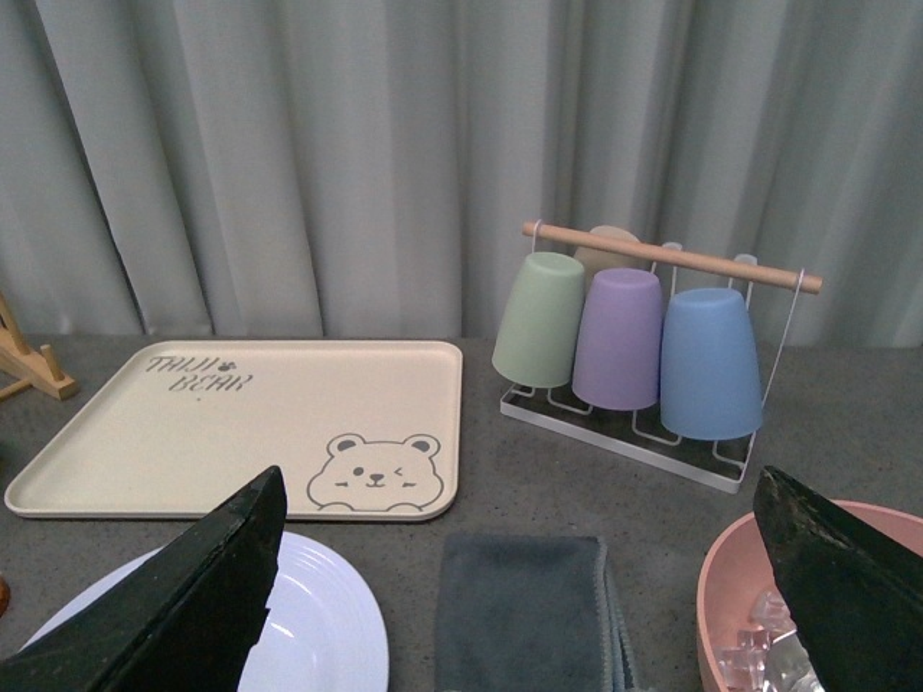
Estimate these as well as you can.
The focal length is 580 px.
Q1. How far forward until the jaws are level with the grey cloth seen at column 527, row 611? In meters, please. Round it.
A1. 0.16

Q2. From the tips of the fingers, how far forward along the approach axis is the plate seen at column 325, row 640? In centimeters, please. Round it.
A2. 14

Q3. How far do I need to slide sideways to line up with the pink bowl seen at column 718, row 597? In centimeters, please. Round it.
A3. right by 14

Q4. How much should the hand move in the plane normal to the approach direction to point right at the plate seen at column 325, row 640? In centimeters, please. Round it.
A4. left by 9, down by 26

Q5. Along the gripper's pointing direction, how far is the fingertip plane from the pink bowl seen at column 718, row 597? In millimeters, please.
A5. 135

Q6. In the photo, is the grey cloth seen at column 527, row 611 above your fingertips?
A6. no

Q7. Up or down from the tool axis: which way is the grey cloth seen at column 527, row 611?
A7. down

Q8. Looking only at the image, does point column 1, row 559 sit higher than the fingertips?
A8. no

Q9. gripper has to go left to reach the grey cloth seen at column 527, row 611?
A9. no

